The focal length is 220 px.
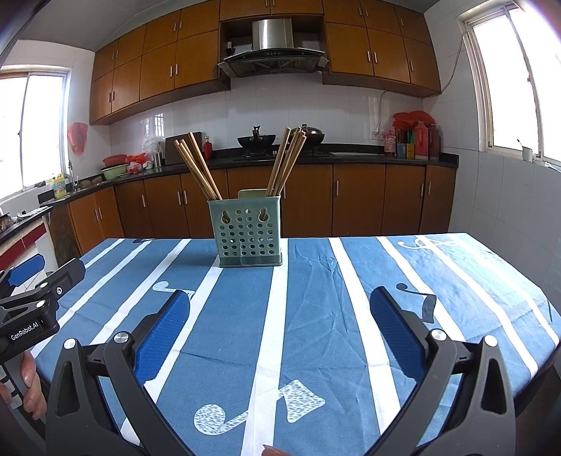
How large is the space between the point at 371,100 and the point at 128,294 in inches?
92.26

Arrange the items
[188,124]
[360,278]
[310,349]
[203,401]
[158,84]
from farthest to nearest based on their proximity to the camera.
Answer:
[188,124]
[158,84]
[360,278]
[310,349]
[203,401]

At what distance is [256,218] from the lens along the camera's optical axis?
39.9 centimetres

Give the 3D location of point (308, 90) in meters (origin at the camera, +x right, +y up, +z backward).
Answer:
(0.273, 1.316, -1.773)

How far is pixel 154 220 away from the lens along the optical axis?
166.7 cm

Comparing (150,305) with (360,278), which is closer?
(150,305)

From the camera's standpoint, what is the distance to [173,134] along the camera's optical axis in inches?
76.72

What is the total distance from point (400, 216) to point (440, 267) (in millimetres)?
1373

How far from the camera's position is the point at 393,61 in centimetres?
128.9

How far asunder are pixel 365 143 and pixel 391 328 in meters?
2.197

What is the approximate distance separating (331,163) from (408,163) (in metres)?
0.638

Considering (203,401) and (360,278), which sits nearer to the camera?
(203,401)

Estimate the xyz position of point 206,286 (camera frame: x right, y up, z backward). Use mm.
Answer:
(-135, -108, -375)

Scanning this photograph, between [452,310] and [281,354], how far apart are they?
11.28 inches

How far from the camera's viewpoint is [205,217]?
1.645 m

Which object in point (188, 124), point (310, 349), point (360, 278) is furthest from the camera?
point (188, 124)

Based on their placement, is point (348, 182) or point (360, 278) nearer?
point (360, 278)

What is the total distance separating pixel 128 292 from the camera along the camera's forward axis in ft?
1.112

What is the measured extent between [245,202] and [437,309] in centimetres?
38.3

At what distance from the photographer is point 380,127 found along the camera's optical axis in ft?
6.086

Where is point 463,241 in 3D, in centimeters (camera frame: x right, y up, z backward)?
(55.2, -4.2, -48.1)

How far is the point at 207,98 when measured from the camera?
182.0 centimetres

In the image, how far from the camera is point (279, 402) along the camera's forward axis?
0.568 feet
